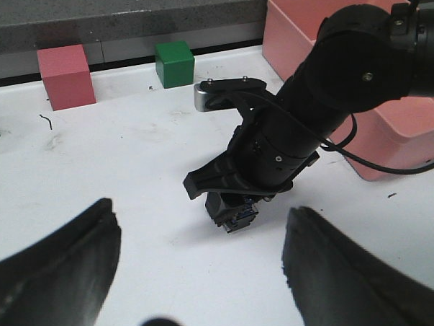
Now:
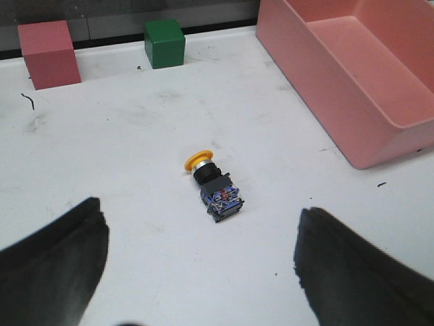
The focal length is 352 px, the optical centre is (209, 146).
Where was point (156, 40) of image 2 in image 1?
[167, 60]
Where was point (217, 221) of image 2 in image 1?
[229, 232]
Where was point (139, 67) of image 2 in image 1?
[150, 87]
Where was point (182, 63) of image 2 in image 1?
[192, 82]
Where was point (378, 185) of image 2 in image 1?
[389, 196]
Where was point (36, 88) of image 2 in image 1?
[53, 109]
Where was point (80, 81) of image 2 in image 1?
[95, 101]
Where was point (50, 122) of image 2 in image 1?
[67, 140]
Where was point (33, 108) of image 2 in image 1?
[51, 128]
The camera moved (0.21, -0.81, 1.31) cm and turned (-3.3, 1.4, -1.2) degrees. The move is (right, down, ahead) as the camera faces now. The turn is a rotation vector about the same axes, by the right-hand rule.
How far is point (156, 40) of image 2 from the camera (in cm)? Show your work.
Same point in image 1: (167, 60)
Lens distortion: small
Corrected for the turn = (167, 60) rotated by (3.3, -1.4, 1.2) degrees = (160, 37)
Disparity in x = 160 − 156 = 4 px, too small to triangulate
Estimated depth ≈ 48.8 cm
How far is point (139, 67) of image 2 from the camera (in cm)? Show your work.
Same point in image 1: (150, 87)
Lens distortion: small
Corrected for the turn = (150, 87) rotated by (3.3, -1.4, 1.2) degrees = (142, 64)
Disparity in x = 142 − 139 = 3 px, too small to triangulate
Estimated depth ≈ 52.1 cm
